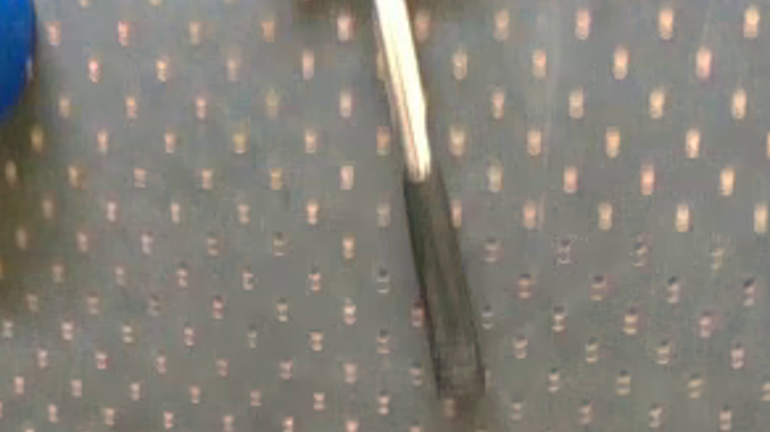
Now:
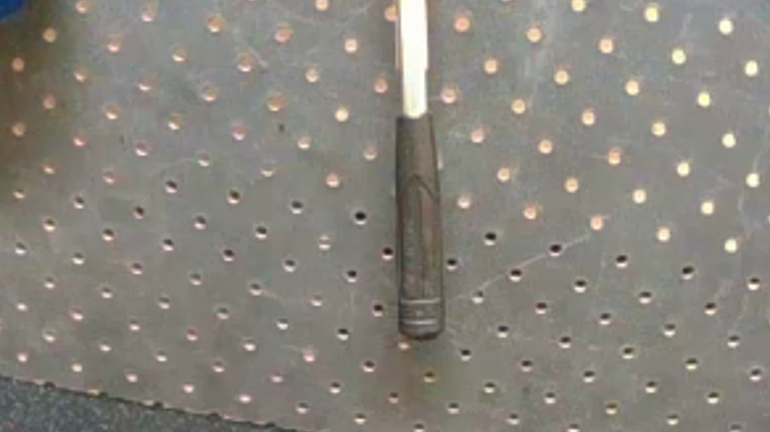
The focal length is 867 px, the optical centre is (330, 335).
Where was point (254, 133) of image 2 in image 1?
[259, 207]
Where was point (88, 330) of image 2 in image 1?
[122, 427]
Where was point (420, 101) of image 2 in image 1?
[426, 151]
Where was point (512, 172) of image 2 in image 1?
[538, 208]
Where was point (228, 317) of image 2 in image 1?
[261, 397]
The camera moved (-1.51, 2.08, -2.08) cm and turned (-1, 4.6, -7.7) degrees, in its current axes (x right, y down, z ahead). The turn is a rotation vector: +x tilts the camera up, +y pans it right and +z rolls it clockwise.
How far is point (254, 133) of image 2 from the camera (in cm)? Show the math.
Same point in image 1: (259, 207)
Lens distortion: small
Without the rotation = (259, 207) rotated by (1, -4.6, 7.7) degrees = (207, 177)
Shift in x = 207 - 254 = -47 px
Pixels from centre = 207 - 330 = -123 px
Depth = (focal length * move right - pixels from centre * move ahead) / shift = (867 * (-1.51) - (-123) * (-2.08)) / (-47) = (-1309.17 - 255.84) / (-47) = -1565.01 / (-47) = 33.3 cm
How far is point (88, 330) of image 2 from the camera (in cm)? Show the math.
Same point in image 1: (122, 427)
Lens distortion: small
Without the rotation = (122, 427) rotated by (1, -4.6, 7.7) degrees = (38, 380)
Shift in x = 38 - 88 = -50 px
Pixels from centre = 38 - 330 = -292 px
Depth = (focal length * move right - pixels from centre * move ahead) / shift = (867 * (-1.51) - (-292) * (-2.08)) / (-50) = (-1309.17 - 607.36) / (-50) = -1916.53 / (-50) = 38.3 cm
